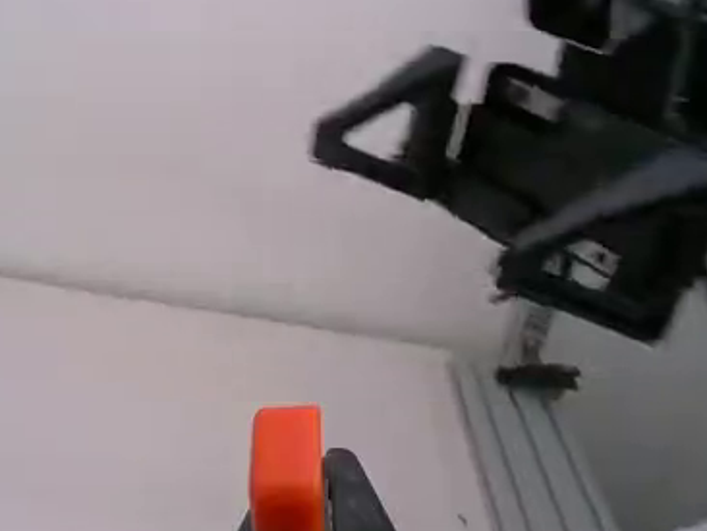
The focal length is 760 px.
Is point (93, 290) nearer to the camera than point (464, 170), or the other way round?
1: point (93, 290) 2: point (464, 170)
2
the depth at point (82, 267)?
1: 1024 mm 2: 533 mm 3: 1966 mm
1
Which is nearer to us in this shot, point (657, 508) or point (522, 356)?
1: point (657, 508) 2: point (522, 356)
2
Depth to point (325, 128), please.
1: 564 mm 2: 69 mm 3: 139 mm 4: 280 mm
4
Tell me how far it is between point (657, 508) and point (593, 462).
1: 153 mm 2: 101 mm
1
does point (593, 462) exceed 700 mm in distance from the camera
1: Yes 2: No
1
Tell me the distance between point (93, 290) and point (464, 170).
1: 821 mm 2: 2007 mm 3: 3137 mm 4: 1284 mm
1
